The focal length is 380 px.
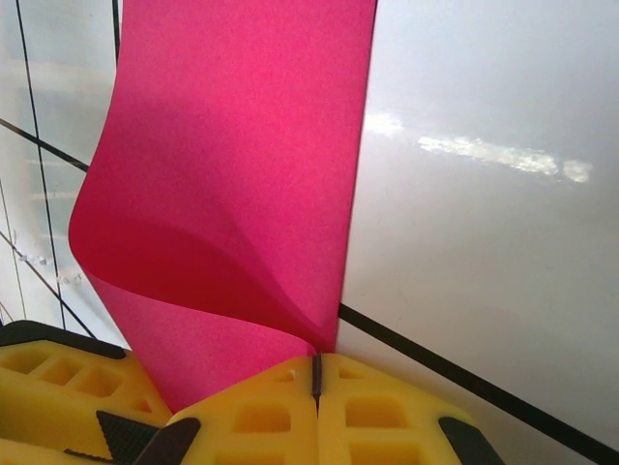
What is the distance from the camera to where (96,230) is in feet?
0.469

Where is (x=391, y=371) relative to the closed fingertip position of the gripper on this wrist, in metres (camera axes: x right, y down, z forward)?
(0.016, -0.005, -0.009)

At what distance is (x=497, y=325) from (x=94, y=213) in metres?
0.140

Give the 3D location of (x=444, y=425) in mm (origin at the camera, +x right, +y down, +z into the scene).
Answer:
(22, 30, 61)

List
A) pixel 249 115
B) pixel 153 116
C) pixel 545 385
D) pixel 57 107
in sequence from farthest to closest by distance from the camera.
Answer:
pixel 57 107, pixel 153 116, pixel 249 115, pixel 545 385

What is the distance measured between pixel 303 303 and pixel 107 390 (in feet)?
0.227

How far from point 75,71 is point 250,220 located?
11.9 centimetres

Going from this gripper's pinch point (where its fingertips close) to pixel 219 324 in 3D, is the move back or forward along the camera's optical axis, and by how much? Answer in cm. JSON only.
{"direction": "forward", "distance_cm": 1.9}

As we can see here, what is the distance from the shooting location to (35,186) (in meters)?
0.227

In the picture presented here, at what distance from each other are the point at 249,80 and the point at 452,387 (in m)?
0.080

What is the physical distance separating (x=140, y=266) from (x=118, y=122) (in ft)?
0.165

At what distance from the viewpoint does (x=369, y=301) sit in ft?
0.275

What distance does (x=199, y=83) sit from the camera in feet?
0.329

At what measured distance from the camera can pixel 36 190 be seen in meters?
0.227

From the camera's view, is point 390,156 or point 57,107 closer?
point 390,156

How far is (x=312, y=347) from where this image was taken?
9.5 centimetres

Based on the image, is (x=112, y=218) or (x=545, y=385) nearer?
(x=545, y=385)

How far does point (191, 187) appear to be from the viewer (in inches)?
4.35

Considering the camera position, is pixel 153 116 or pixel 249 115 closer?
pixel 249 115

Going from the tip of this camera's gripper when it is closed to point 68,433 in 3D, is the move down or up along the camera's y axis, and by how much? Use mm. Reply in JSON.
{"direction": "down", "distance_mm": 18}

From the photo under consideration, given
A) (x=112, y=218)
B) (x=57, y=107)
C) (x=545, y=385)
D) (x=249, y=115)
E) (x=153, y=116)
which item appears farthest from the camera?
(x=57, y=107)

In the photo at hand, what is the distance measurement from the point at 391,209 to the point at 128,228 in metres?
0.099

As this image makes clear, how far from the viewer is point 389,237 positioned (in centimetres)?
7.7

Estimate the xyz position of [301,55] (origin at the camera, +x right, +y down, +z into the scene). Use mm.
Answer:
(-2, -38, 80)

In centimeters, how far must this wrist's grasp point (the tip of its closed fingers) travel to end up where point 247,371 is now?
2.4

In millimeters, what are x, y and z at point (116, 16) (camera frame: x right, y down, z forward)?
(-64, -73, 127)

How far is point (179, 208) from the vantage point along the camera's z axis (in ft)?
0.381
